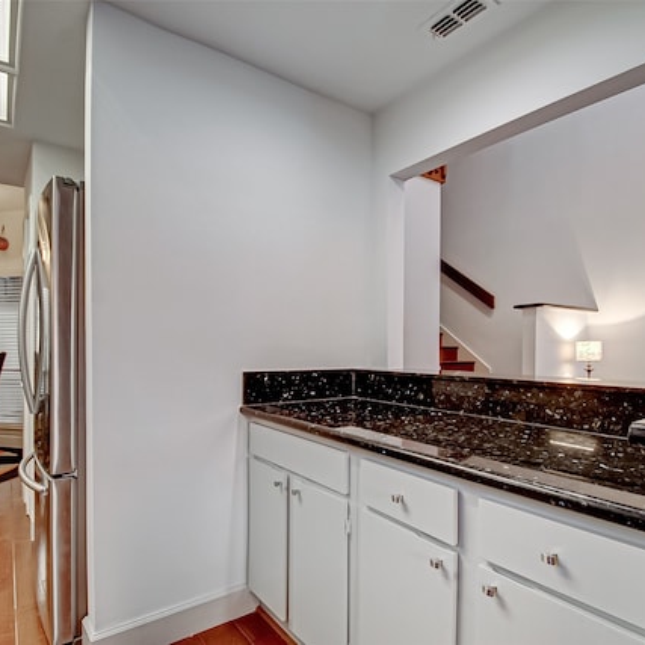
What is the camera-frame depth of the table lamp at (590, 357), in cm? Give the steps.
Opposite edges: (588, 340), (588, 380)
True size across the line of sight ≈ 32.9 cm
Size in pixels = 380 - 340 = 40 px
Focal length ≈ 460 px
Depth = focal length × true size / size in pixels = 460 × 32.9 / 40 = 378.4 cm
